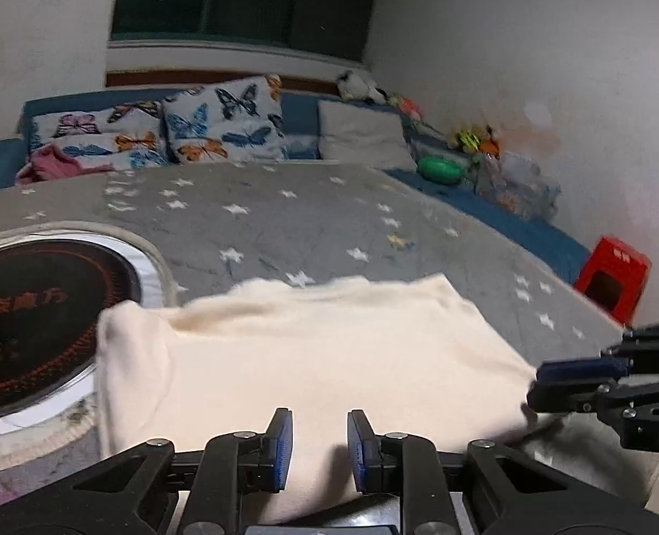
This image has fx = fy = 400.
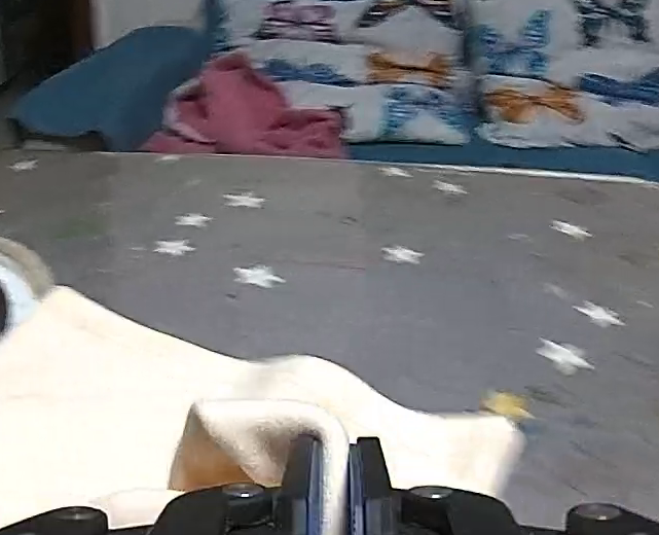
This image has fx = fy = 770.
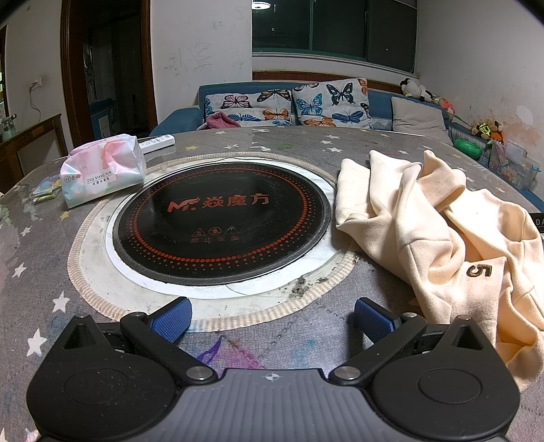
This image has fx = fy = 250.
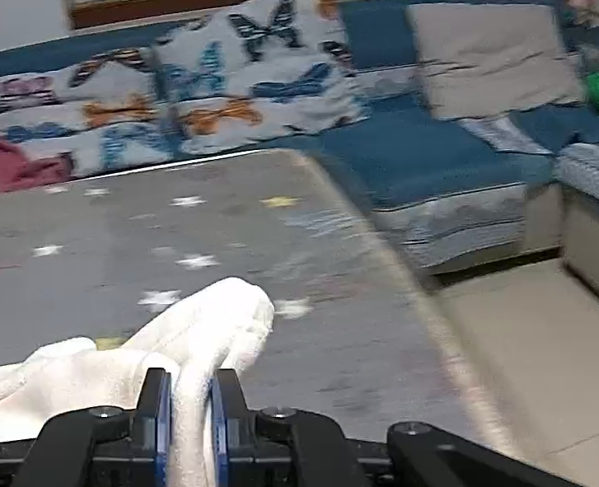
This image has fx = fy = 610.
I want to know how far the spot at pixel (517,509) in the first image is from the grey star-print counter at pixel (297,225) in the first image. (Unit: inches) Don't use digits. sixteen inches
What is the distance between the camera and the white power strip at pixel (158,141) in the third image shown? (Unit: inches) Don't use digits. sixteen inches
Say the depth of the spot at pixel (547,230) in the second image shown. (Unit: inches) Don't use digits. twenty-one inches
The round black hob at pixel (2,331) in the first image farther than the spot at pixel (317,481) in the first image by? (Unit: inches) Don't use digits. three inches
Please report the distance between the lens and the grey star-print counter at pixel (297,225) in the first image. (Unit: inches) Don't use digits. seventeen inches
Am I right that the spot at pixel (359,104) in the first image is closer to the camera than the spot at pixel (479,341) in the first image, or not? no
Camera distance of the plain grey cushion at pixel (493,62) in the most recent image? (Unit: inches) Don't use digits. seventy-eight inches
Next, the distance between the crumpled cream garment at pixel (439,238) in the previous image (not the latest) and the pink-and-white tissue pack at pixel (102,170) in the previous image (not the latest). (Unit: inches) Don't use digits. fourteen inches
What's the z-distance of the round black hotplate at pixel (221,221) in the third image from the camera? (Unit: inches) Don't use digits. nine inches
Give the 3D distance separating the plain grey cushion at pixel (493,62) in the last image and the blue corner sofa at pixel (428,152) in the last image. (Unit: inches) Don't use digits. twenty-four inches
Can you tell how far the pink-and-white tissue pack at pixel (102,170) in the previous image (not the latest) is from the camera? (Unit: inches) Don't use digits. ten inches
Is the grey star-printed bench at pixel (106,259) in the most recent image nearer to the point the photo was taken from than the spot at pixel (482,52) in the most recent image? yes
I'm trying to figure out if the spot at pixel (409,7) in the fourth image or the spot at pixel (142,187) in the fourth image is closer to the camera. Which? the spot at pixel (142,187) in the fourth image
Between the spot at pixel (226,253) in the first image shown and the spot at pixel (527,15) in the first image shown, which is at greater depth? the spot at pixel (527,15) in the first image shown
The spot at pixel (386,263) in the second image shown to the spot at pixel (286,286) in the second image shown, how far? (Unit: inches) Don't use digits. three inches
